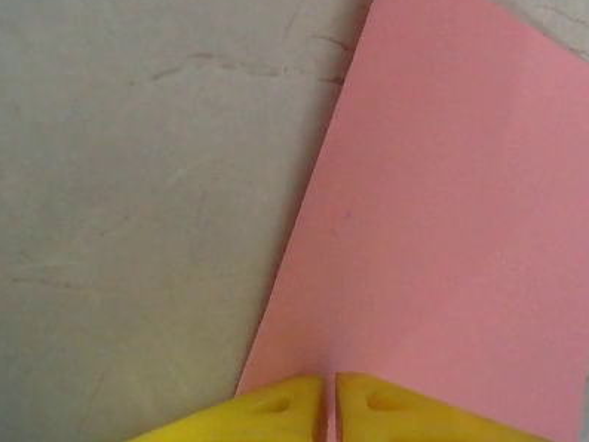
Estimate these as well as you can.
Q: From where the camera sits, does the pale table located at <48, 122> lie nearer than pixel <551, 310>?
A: yes
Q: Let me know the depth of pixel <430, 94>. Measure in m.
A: 0.083 metres
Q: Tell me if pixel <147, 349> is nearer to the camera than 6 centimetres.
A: no
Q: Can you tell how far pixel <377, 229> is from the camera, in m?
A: 0.087 metres
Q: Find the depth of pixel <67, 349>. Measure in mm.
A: 68 millimetres
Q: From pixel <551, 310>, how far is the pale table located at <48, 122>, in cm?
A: 11.2 centimetres
